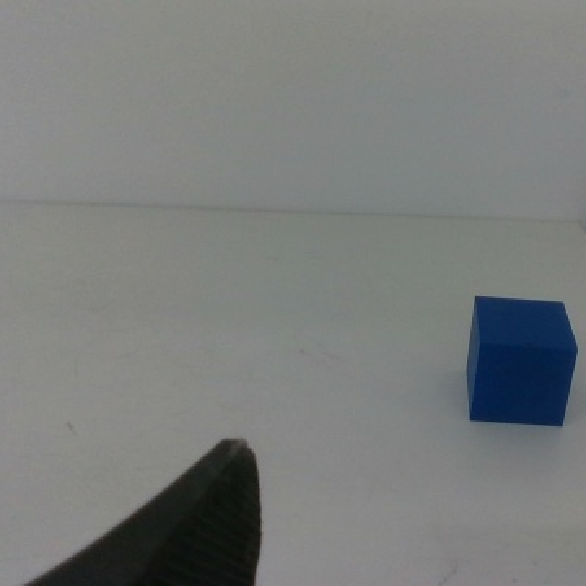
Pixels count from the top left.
In the gripper's forward direction, the gap from the tips to the small solid deep-blue cube measures 9.5 in.
Measured against the claw, the small solid deep-blue cube lies right.
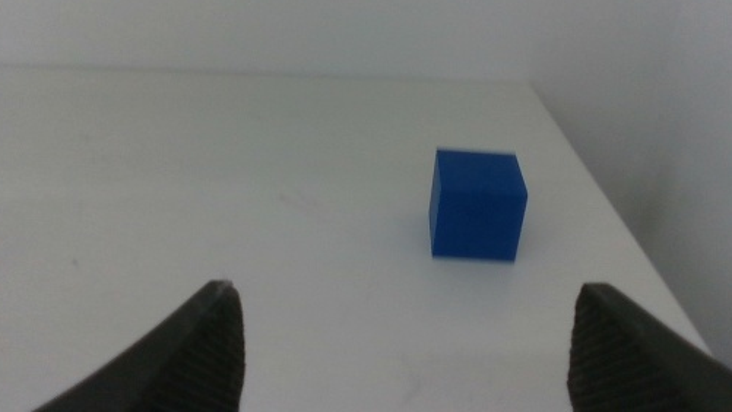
In the gripper's forward direction, the gap from the tips to the small solid deep-blue cube measures 9.6 in.
Measured against the claw, the small solid deep-blue cube lies right.
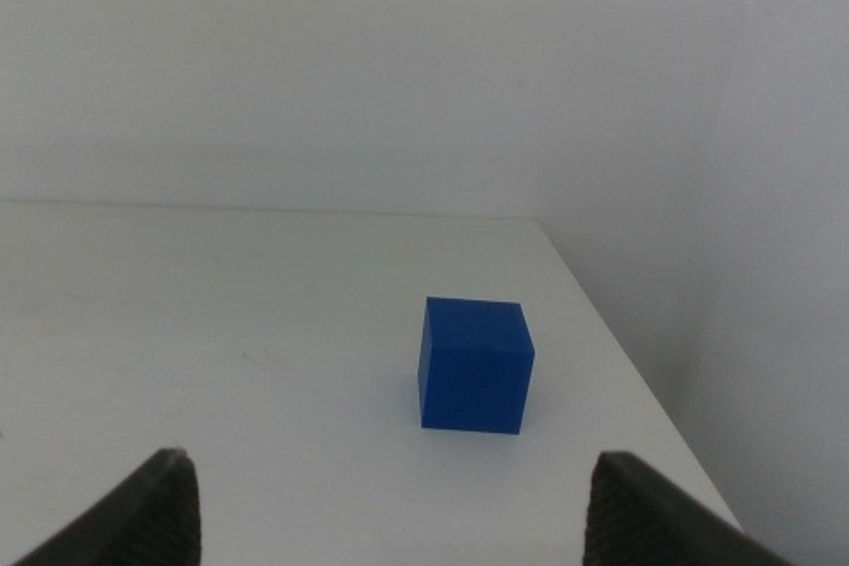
In the gripper's forward direction, the gap from the tips to the small solid deep-blue cube measures 9.4 in.
Measured against the claw, the small solid deep-blue cube lies right.
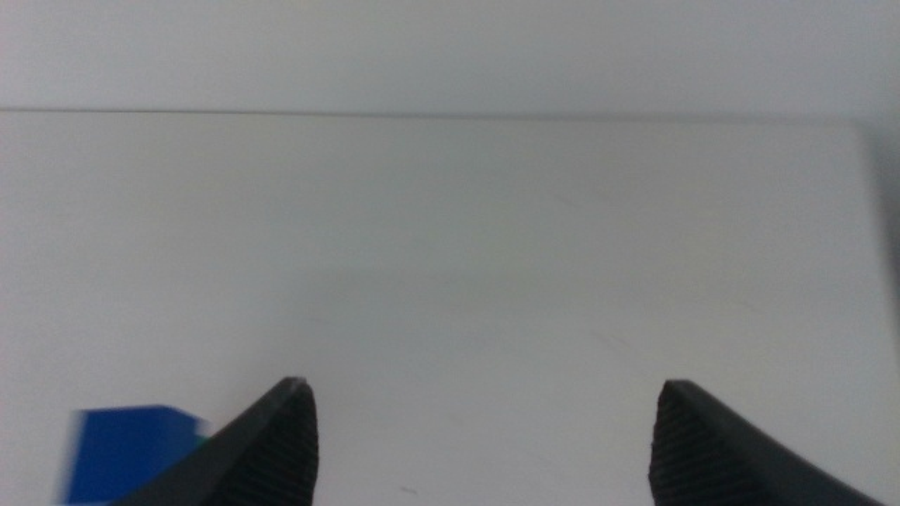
In the gripper's forward direction, the gap from the tips to the small solid deep-blue cube measures 7.8 in.
Measured against the claw, the small solid deep-blue cube lies left.
